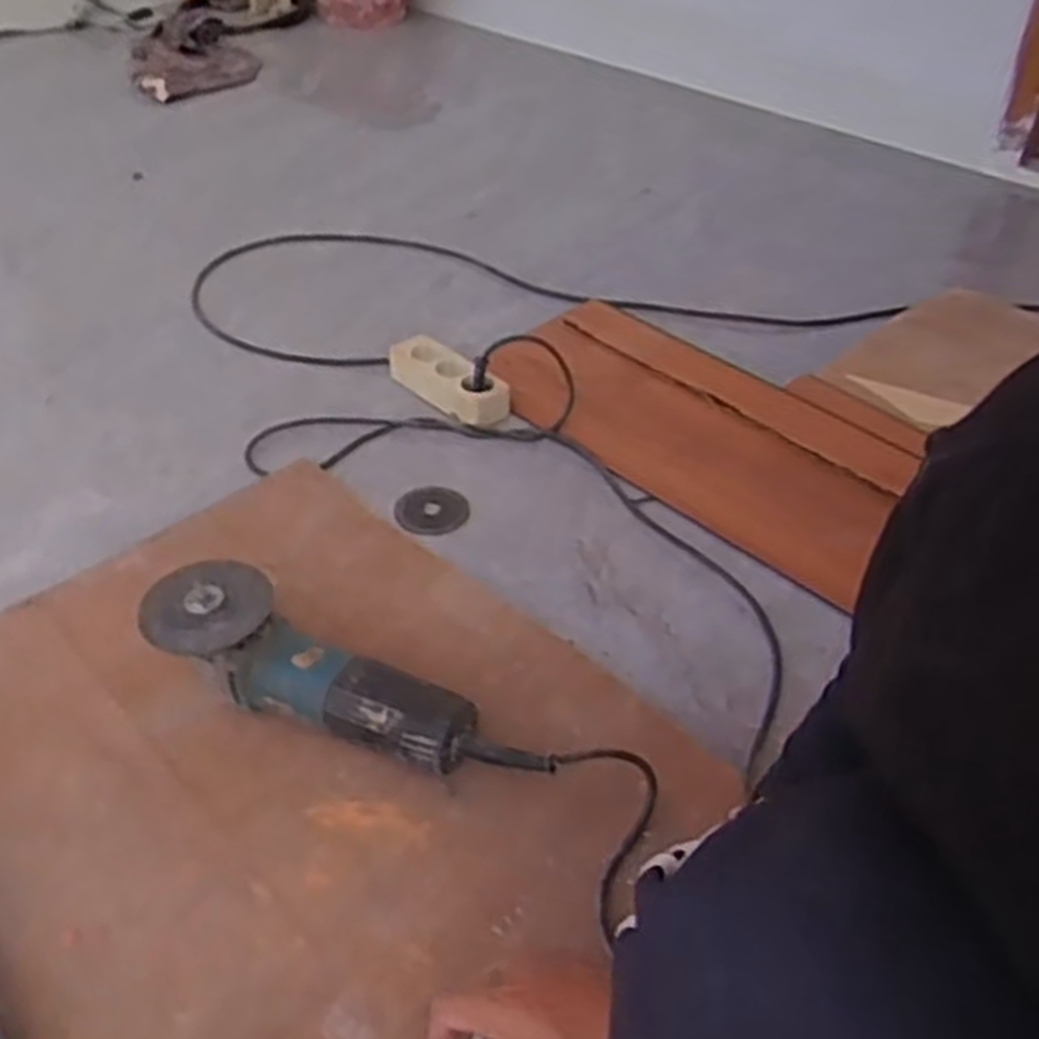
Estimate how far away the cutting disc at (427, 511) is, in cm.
102.4
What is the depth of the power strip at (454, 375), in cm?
116.0
